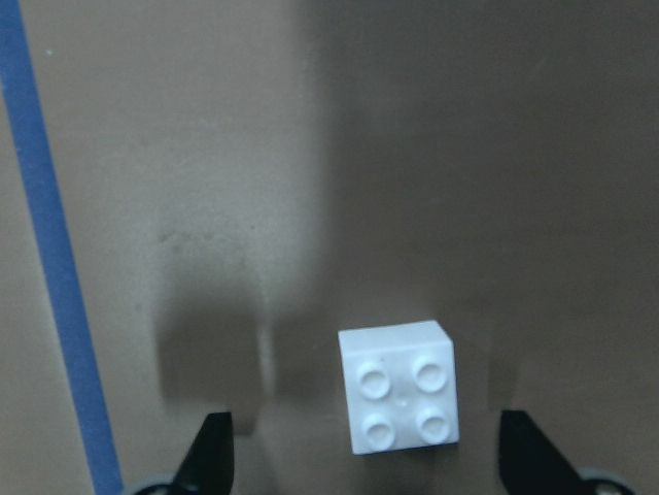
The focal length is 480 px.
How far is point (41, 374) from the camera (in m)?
0.156
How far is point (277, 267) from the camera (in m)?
0.153
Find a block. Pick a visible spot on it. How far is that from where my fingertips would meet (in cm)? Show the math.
Where the fingertips would meet: at (369, 421), depth ≈ 16.0 cm
Block: at (399, 366), depth ≈ 14.2 cm
Forward = object depth - fingertip depth = 14.2 - 16.0 = -1.8 cm
Right of the fingertips ≈ 0.7 cm
Down from the fingertips ≈ -2.3 cm
Total distance = √(forward² + right² + down²) = √((-1.8)² + 0.7² + (-2.3)²) = 3.0 cm
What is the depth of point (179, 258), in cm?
15.1
